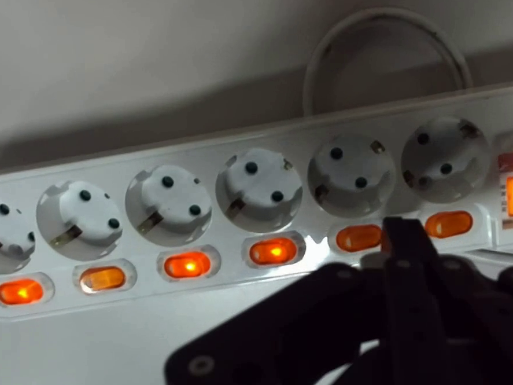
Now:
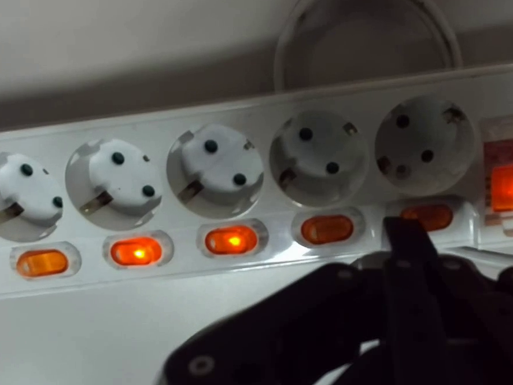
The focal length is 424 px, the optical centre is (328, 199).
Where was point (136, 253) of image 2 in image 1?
[187, 266]
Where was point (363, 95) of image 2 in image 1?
[389, 118]
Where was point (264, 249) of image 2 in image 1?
[302, 258]
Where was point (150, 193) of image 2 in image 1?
[196, 211]
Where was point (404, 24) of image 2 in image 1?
[418, 51]
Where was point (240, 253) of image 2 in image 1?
[281, 262]
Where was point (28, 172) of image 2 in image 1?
[86, 197]
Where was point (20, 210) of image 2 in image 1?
[79, 232]
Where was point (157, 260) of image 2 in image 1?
[206, 272]
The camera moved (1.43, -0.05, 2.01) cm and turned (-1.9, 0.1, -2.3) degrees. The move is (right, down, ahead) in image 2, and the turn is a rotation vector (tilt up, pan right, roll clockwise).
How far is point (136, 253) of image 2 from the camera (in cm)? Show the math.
Match in image 1: (187, 266)
Lens distortion: small
Without the rotation = (187, 266) rotated by (1.9, -0.1, 2.3) degrees = (185, 246)
Disparity in x = 185 - 136 = 49 px
Pixels from centre = 185 - 328 = -143 px
Depth = (focal length * move right - pixels from centre * move ahead) / disparity = (424 * 1.43 - (-143) * 2.01) / 49 = (606.32 - (-287.43)) / 49 = 893.75 / 49 = 18.2 cm
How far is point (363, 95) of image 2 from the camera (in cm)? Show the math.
Match in image 1: (389, 118)
Lens distortion: small
Without the rotation = (389, 118) rotated by (1.9, -0.1, 2.3) degrees = (392, 106)
Disparity in x = 392 - 363 = 29 px
Pixels from centre = 392 - 328 = 64 px
Depth = (focal length * move right - pixels from centre * move ahead) / disparity = (424 * 1.43 - 64 * 2.01) / 29 = (606.32 - 128.64) / 29 = 477.68 / 29 = 16.5 cm
